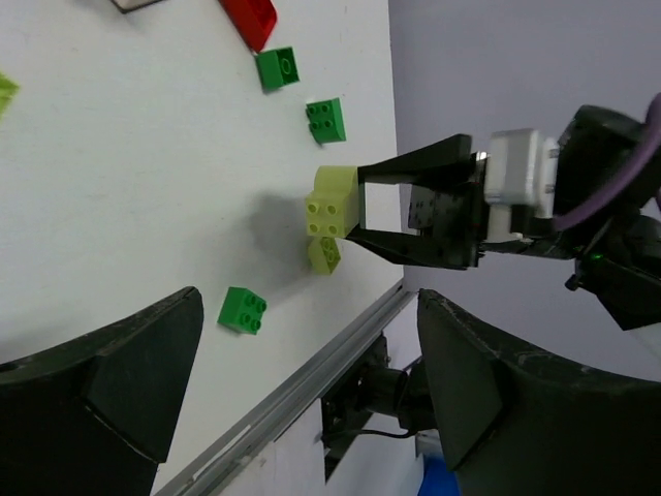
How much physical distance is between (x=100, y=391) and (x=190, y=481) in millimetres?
284

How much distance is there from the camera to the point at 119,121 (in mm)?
252

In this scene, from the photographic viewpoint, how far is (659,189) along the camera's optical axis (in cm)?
27.1

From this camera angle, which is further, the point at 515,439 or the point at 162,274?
the point at 162,274

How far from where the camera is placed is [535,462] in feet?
0.220

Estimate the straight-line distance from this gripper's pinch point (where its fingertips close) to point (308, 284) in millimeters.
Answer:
309

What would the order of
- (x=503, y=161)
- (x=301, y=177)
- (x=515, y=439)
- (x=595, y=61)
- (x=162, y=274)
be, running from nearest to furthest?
(x=515, y=439)
(x=503, y=161)
(x=162, y=274)
(x=301, y=177)
(x=595, y=61)

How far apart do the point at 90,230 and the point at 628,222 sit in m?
0.361

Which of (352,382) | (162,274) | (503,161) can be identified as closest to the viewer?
(503,161)

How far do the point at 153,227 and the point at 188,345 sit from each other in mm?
166

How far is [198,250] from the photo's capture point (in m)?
0.314

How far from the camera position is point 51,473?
7.1 centimetres

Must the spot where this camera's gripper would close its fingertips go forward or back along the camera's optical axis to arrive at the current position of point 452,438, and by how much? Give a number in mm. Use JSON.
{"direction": "back", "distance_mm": 42}

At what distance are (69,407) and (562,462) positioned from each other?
84mm

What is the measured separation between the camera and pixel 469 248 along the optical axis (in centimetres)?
27.3

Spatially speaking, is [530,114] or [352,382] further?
[530,114]

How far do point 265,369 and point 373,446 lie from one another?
33.9cm

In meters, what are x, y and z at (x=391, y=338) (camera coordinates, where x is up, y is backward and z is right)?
(-0.148, -0.694, 0.118)

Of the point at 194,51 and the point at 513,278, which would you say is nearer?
the point at 194,51

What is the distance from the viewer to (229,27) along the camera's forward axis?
335 millimetres

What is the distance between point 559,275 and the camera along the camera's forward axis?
2.212 feet

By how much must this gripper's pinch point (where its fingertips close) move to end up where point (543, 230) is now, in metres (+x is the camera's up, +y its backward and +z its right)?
(0.029, -0.081, 0.132)

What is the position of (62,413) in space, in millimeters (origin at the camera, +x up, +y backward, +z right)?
(-29, -71, -46)

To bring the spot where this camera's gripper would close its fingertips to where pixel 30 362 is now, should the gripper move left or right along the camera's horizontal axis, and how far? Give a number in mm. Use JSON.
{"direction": "left", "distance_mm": 53}

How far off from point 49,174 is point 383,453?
653 mm

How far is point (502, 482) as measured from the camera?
0.080m

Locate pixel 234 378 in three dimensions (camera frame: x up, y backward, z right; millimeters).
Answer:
(-111, -355, -77)
